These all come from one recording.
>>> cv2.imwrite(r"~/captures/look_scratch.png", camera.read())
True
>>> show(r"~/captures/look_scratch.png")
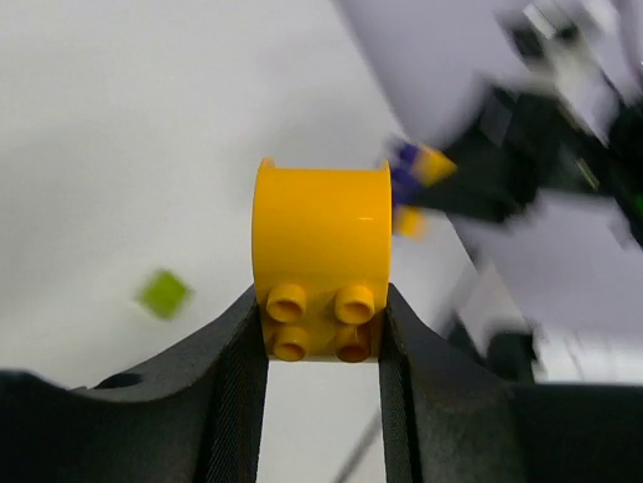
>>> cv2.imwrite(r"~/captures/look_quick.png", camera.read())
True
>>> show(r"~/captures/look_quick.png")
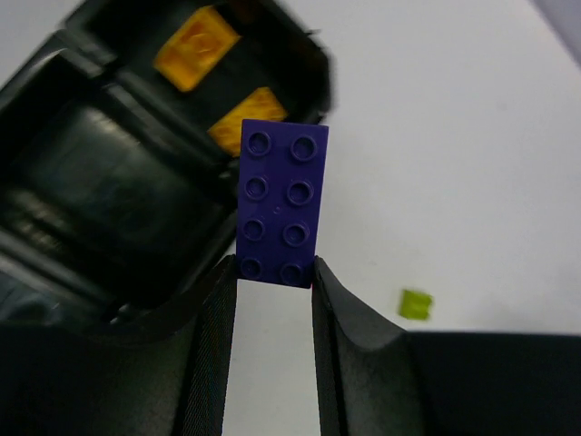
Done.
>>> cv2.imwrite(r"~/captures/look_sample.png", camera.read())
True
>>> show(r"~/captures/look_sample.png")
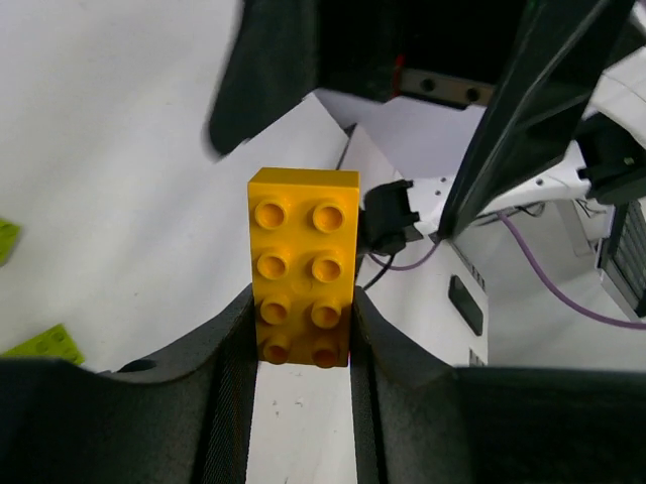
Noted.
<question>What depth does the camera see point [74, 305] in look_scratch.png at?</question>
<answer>0.38 metres.</answer>
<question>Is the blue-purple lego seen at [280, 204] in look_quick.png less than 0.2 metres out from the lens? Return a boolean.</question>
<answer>True</answer>
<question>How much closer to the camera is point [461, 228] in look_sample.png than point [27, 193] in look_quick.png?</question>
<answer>0.16 metres.</answer>
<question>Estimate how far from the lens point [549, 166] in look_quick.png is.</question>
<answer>0.54 metres.</answer>
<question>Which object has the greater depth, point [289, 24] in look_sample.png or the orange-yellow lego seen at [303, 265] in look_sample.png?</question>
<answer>Point [289, 24] in look_sample.png.</answer>
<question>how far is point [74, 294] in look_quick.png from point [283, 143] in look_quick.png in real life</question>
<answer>0.18 metres.</answer>
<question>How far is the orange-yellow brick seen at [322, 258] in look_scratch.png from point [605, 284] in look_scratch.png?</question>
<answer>0.81 metres.</answer>
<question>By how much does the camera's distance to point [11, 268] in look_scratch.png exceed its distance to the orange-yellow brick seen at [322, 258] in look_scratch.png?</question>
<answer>0.25 metres.</answer>
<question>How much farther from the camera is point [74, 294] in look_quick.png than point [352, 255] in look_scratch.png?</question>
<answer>0.11 metres.</answer>
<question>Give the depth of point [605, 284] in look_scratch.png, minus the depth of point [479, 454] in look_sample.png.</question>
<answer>0.74 metres.</answer>
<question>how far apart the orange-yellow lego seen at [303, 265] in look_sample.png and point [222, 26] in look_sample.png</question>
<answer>0.57 metres.</answer>
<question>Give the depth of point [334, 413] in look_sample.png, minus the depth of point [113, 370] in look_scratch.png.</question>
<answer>0.13 metres.</answer>
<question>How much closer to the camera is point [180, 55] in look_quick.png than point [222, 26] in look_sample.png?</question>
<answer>0.29 metres.</answer>
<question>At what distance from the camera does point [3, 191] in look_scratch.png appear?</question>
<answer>0.37 metres.</answer>
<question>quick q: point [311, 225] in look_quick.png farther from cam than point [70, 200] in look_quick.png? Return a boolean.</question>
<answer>False</answer>
